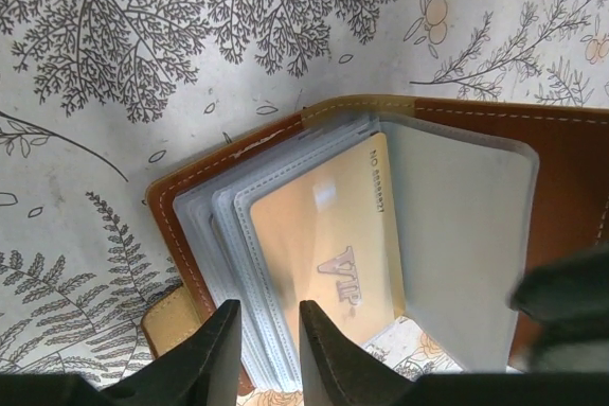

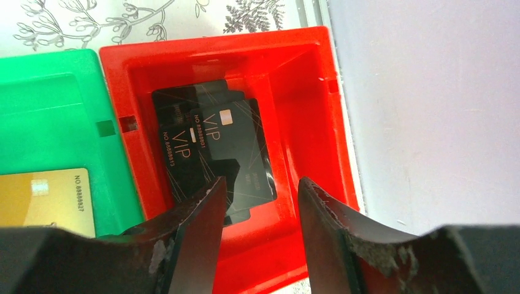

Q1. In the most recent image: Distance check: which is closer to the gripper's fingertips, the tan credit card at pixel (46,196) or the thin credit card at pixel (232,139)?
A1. The thin credit card.

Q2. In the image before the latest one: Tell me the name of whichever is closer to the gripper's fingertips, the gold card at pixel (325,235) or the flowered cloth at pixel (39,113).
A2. The gold card.

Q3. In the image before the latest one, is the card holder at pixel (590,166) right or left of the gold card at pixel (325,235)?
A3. Right.

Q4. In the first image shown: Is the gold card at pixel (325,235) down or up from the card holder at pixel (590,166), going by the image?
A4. Down.

